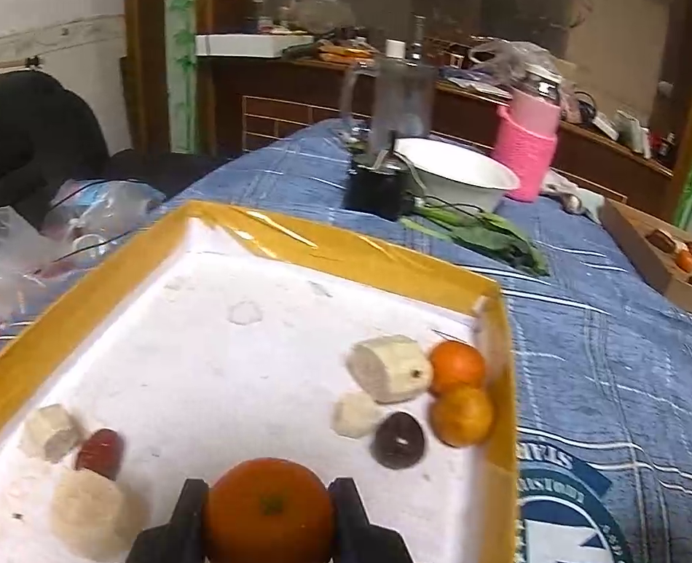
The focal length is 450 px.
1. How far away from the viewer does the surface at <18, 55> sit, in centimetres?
approx. 90.4 centimetres
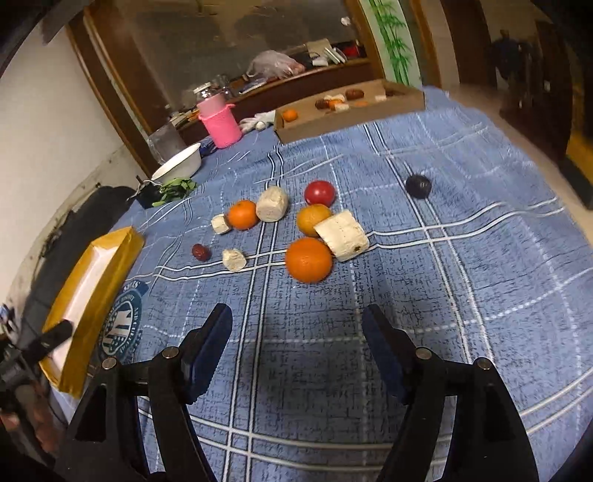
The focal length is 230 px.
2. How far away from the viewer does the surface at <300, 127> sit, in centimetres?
approx. 36.1 centimetres
